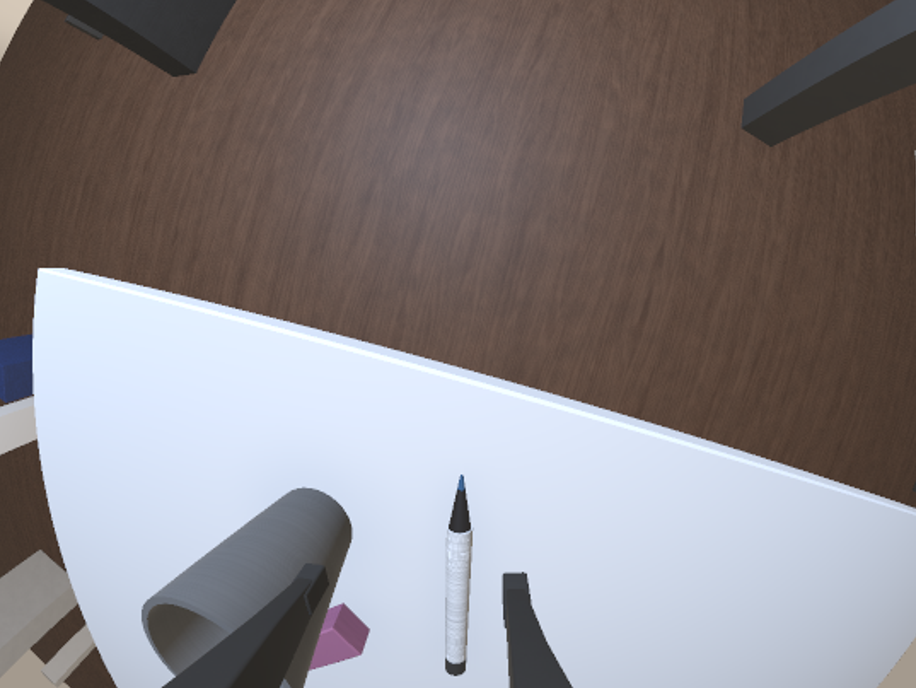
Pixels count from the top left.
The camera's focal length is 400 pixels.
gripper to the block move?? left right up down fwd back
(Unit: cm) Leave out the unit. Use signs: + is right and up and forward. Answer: (-6.0, -9.0, +5.6)
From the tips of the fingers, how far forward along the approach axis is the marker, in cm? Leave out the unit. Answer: 6.7
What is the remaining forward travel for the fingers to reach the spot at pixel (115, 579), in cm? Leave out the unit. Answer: 8.1
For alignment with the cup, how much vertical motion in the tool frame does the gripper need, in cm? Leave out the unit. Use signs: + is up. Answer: -0.1
